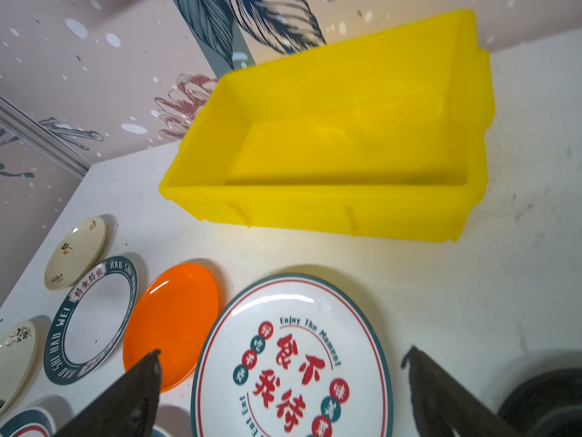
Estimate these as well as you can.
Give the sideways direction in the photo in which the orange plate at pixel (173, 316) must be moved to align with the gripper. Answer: Right.
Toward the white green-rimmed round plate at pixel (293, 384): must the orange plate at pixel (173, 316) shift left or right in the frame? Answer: Right.
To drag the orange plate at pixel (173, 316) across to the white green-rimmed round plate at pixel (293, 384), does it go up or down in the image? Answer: Down.
